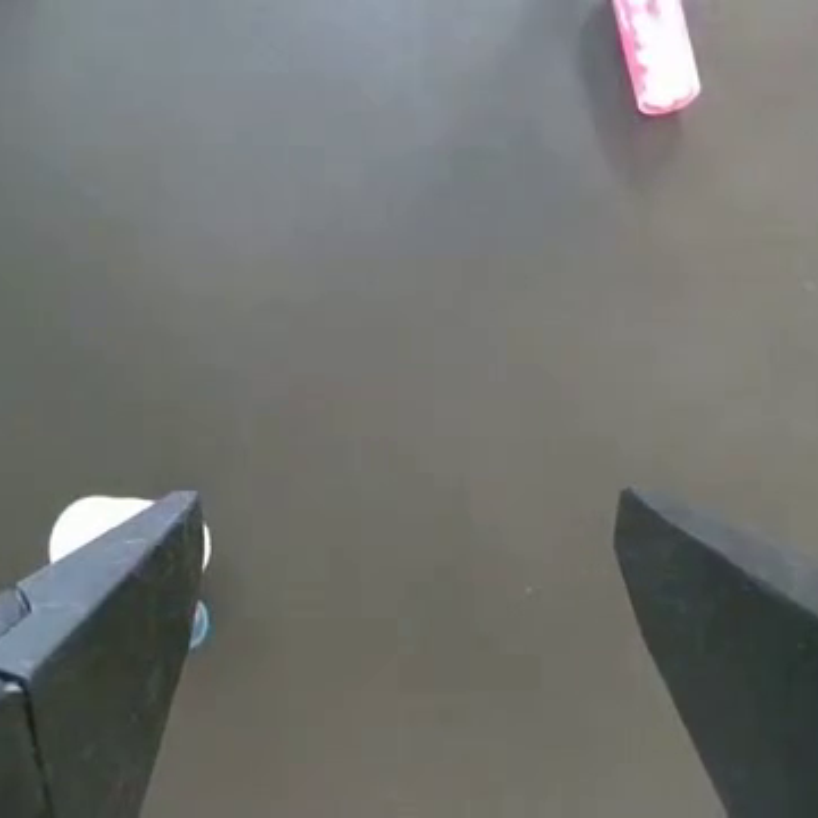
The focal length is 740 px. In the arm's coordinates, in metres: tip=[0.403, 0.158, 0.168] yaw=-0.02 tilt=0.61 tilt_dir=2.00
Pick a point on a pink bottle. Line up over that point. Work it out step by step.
Pink bottle: at (662, 92)
Going straight down, the gripper lands at: (525, 545)
Offset right in the image ≈ 0.058 m
Offset up in the image ≈ 0.167 m
Image right, in the arm's axes = (cos(yaw), sin(yaw)) = (cos(-0.02), sin(-0.02)) = (1.000, -0.020)
Image up, in the arm's axes = (-sin(yaw), cos(yaw)) = (0.020, 1.000)
Move = offset right · image right + offset up · image up = 0.058 · (1.000, -0.020) + 0.167 · (0.020, 1.000) = (0.061, 0.166) m
New position = tip + move = (0.403, 0.158) + (0.061, 0.166) = (0.464, 0.324) m
Length of the move = √(0.061² + 0.166²) = 0.177 m
Lined up before moving (within 0.02 m)? 0.177 ≥ 0.02, so no
